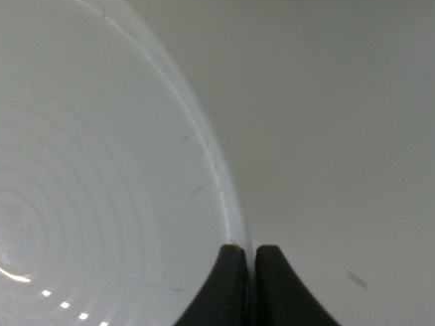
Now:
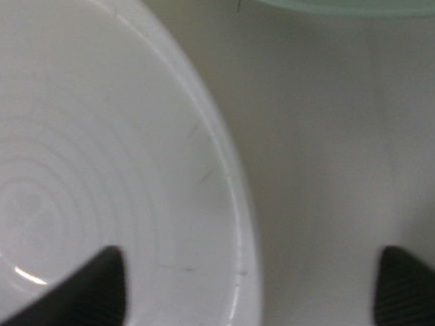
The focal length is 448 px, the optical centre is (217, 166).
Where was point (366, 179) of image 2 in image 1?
[294, 61]
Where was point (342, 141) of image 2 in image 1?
[279, 39]
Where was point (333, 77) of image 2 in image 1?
[273, 1]
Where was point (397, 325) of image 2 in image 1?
on the gripper
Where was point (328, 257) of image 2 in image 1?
[273, 114]
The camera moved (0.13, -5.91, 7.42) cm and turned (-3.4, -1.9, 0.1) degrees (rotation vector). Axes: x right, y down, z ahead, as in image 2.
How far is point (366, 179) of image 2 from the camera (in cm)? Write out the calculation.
Match in image 1: (294, 61)
Lens distortion: small
Without the rotation = (294, 61) rotated by (3.4, 1.9, -0.1) degrees = (311, 32)
Parallax in y = 32 − 179 = -147 px
Pixels from centre = 32 − 166 = -134 px
Depth = (focal length × move down − pixels from centre × move ahead) ÷ parallax = (448 × (-5.91) − (-134) × 7.42) ÷ (-147) = (-2647.68 − (-994.28)) ÷ (-147) = -1653.4 ÷ (-147) = 11.2 cm
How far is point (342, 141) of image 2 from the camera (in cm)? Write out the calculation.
Match in image 1: (279, 39)
Lens distortion: small
Without the rotation = (279, 39) rotated by (3.4, 1.9, -0.1) degrees = (295, 9)
Parallax in y = 9 − 141 = -132 px
Pixels from centre = 9 − 166 = -157 px
Depth = (focal length × move down − pixels from centre × move ahead) ÷ parallax = (448 × (-5.91) − (-157) × 7.42) ÷ (-132) = (-2647.68 − (-1164.94)) ÷ (-132) = -1482.74 ÷ (-132) = 11.2 cm
